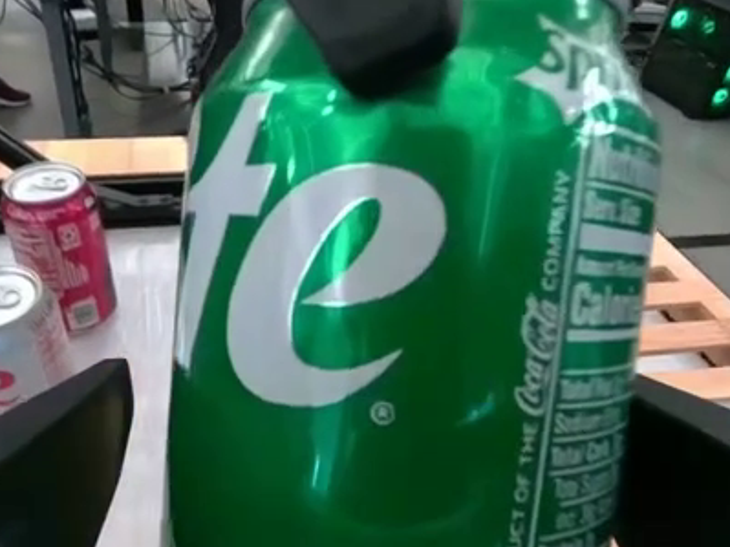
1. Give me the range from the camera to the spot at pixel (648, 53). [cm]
363.3 centimeters.
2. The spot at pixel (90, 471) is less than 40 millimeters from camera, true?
Nope.
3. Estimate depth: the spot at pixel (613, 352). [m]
0.077 meters.
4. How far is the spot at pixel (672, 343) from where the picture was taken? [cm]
28.0 centimeters.
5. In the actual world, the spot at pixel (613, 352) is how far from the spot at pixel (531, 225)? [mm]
21 millimeters.
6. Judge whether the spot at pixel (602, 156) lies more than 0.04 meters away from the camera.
Yep.
